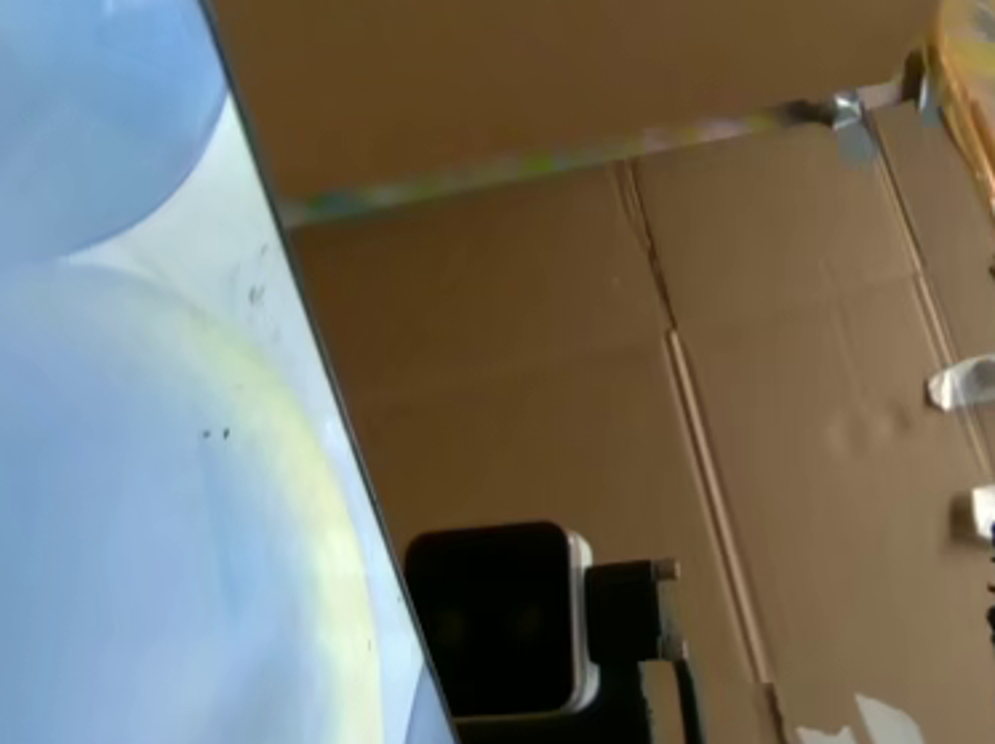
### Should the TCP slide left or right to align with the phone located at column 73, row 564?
left

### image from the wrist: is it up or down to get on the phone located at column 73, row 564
up

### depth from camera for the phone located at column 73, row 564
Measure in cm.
7.0 centimetres

